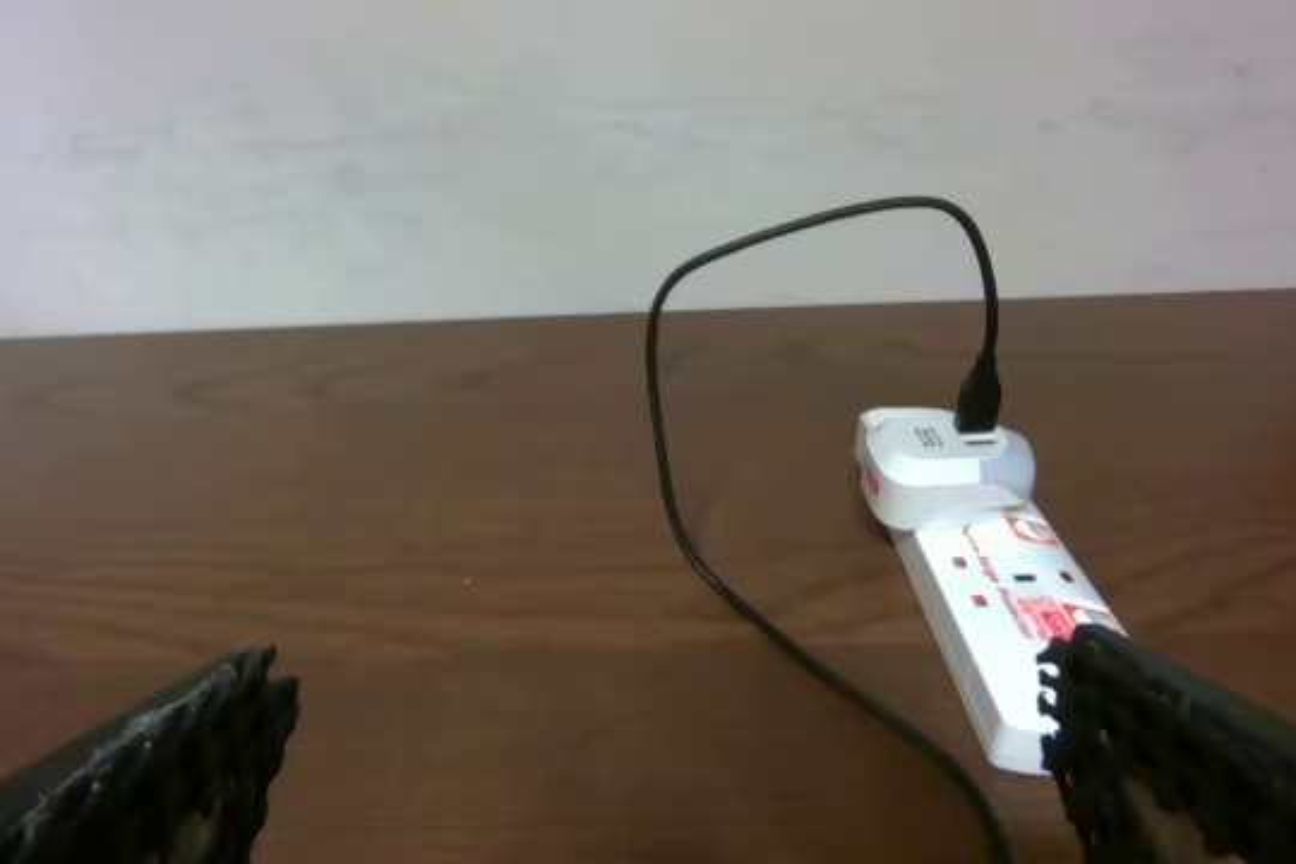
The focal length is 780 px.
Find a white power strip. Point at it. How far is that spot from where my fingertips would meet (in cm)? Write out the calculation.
Where the fingertips would meet: pixel (644, 714), depth ~ 9.5 cm
White power strip: pixel (1002, 586), depth ~ 29.7 cm
Forward = object depth - fingertip depth = 29.7 - 9.5 = 20.2 cm
Right of the fingertips ~ 13.7 cm
Down from the fingertips ~ 2.6 cm
Total distance = sqrt(forward**2 + right**2 + down**2) = sqrt(20.2**2 + 13.7**2 + 2.6**2) = 24.5 cm
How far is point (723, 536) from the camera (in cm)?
37.4
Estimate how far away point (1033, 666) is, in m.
0.27
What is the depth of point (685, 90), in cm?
53.1
